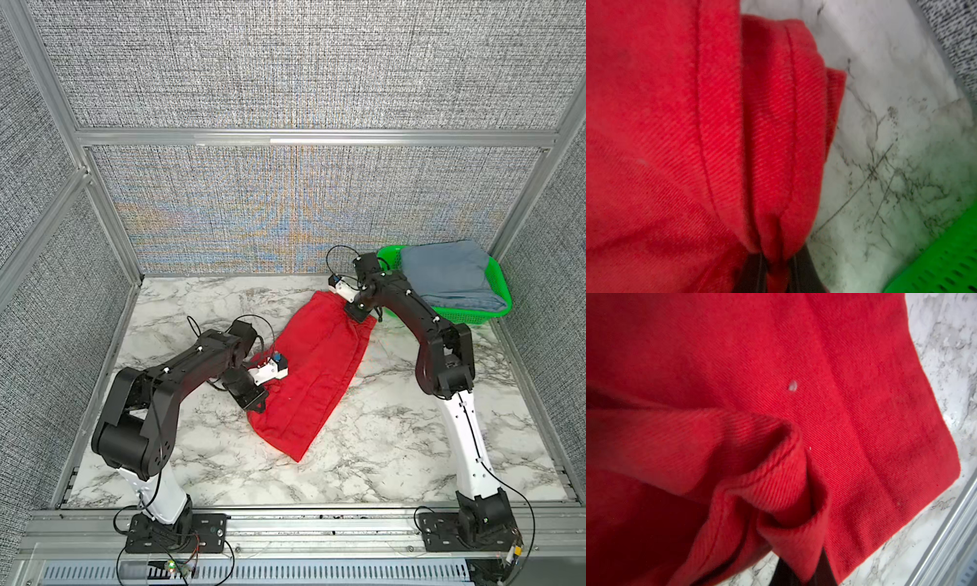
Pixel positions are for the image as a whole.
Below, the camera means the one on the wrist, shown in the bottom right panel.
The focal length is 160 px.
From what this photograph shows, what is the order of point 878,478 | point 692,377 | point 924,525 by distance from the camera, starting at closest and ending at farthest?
point 692,377 < point 878,478 < point 924,525

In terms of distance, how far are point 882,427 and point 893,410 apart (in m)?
0.017

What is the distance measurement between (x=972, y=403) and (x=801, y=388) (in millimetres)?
203

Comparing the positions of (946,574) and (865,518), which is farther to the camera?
(946,574)

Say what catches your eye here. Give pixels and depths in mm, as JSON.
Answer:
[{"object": "red cloth", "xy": [839, 369], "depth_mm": 98}]

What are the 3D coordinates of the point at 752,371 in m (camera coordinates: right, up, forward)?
(-0.014, 0.033, 0.088)

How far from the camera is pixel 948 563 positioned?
19.8cm

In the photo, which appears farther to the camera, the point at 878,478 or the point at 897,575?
the point at 897,575

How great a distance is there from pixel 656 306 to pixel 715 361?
30 mm

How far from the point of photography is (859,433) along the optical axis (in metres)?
0.103

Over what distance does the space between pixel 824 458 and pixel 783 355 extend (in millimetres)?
61

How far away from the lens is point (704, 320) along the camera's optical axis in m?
0.082

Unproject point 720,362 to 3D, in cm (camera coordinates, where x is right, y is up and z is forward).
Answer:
(-2.9, 3.5, 8.5)

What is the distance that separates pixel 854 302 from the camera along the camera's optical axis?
0.313ft

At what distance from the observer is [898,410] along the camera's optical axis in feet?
0.366

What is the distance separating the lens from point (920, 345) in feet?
0.421

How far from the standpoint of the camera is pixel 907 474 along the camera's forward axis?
10.7 centimetres

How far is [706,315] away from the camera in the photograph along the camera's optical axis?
8.2cm
